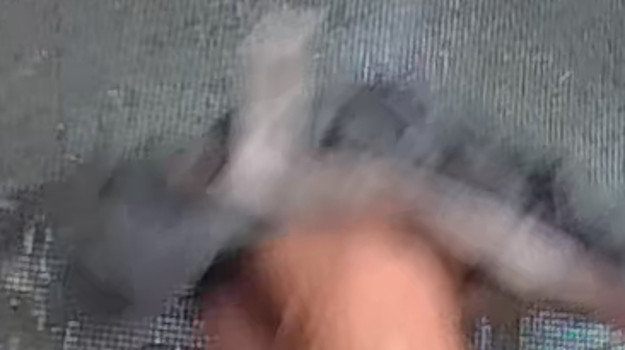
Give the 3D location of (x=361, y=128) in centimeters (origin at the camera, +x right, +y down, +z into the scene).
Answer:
(1.4, -1.3, 29.9)

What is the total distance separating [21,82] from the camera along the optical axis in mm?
351

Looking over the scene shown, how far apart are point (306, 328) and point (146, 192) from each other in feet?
0.189

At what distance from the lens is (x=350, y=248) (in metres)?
0.289

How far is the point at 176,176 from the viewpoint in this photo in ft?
0.960

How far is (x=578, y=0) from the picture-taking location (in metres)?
0.398

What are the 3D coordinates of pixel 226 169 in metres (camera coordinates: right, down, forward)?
(-0.024, -0.001, 0.293)

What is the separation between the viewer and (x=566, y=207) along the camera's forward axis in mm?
309

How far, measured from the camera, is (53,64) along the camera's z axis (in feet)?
1.164

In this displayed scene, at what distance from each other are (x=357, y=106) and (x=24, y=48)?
0.399 ft

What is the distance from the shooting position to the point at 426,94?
1.055 ft

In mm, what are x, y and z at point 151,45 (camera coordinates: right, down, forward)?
(-55, -44, 363)

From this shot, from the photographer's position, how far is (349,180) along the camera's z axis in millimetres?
295

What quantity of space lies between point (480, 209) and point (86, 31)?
0.487 ft

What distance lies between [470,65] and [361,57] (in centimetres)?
4.1

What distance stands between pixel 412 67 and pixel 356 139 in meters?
0.088

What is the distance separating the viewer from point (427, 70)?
0.378m
